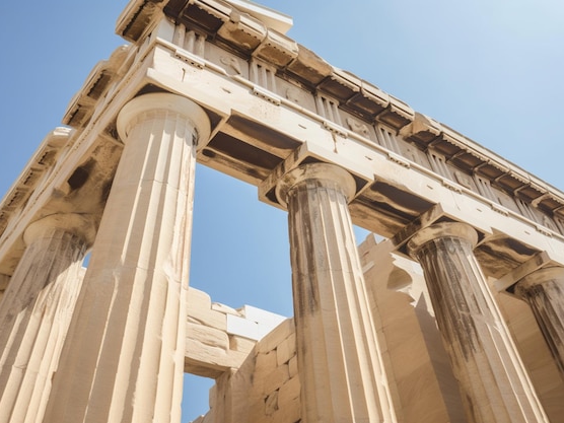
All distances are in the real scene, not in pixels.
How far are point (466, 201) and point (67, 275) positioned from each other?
9.18 metres

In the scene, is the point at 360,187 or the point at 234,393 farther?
the point at 234,393

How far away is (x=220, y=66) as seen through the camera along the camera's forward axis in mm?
9729

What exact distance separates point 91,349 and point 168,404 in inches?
36.1

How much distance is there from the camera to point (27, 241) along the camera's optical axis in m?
10.3

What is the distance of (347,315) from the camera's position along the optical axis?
7018mm

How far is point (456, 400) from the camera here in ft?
36.4

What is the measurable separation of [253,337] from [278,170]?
7.71 metres

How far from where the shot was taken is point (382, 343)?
43.9ft

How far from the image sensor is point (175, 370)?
198 inches

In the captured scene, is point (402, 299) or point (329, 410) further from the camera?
point (402, 299)

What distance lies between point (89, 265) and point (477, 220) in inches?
357

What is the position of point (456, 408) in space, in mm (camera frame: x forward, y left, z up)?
(10875, -3843, -4321)

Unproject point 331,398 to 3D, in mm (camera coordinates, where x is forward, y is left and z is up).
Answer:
(6050, -601, -2279)

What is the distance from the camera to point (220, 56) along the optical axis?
10026mm

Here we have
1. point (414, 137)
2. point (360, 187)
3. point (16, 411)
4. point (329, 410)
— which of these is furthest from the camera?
point (414, 137)

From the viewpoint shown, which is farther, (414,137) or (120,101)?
(414,137)

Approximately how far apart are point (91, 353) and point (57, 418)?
0.64 metres

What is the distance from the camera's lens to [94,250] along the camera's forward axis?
19.4 feet

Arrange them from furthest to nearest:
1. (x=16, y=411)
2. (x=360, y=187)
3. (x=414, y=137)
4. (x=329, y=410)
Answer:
(x=414, y=137) > (x=360, y=187) > (x=16, y=411) > (x=329, y=410)

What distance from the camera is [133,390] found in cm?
457

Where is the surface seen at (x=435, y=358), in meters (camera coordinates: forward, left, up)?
(11.82, -3.67, -3.51)

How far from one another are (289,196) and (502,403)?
197 inches
